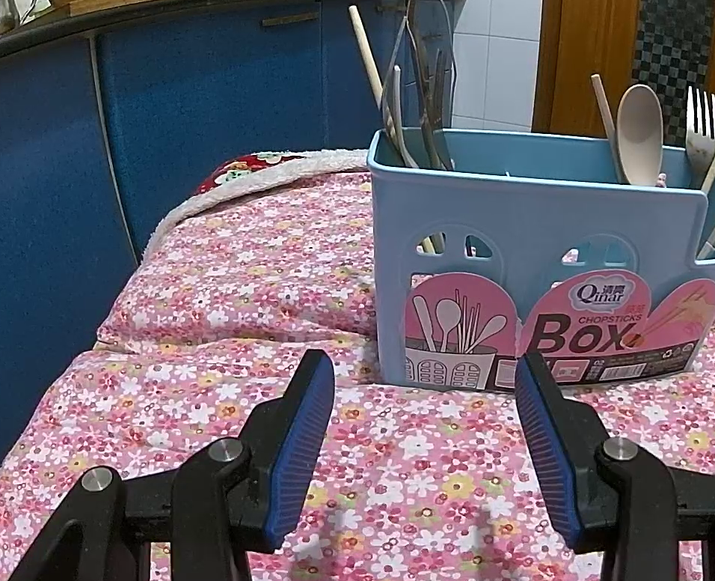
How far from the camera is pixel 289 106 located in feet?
2.502

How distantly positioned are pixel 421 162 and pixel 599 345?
12.3 cm

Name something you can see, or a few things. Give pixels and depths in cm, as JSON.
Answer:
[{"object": "pink floral tablecloth", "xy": [417, 496], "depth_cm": 17.6}]

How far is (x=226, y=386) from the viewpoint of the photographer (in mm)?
228

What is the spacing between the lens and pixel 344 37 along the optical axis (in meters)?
0.835

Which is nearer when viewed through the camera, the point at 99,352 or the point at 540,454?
the point at 540,454

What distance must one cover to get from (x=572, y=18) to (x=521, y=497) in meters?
1.397

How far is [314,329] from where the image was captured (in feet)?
0.938

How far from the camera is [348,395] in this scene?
223 millimetres

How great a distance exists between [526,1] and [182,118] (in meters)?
1.181

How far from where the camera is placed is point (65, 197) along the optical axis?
0.452 m

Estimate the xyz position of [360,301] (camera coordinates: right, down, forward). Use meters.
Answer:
(0.002, 0.007, 0.286)

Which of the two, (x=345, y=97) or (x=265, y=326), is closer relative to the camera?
(x=265, y=326)

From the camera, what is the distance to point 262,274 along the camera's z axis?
1.029 feet

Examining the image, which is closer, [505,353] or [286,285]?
[505,353]

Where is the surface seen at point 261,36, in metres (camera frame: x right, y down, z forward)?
(-0.166, -0.394, 0.641)

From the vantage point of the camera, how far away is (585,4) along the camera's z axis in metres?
1.042

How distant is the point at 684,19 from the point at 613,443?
1.487 metres
